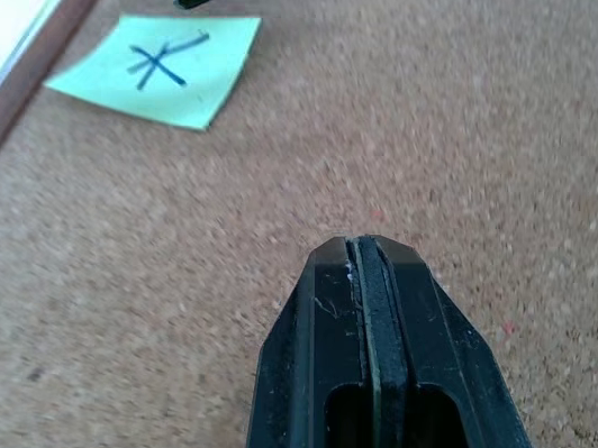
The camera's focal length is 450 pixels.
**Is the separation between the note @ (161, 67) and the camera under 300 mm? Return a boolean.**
true

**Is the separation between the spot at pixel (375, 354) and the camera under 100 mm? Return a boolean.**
true

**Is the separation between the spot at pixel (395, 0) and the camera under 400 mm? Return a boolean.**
true

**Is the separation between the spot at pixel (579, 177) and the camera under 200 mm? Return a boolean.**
true

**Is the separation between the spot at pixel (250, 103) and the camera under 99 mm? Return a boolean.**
false

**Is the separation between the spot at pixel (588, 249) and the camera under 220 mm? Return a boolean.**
true

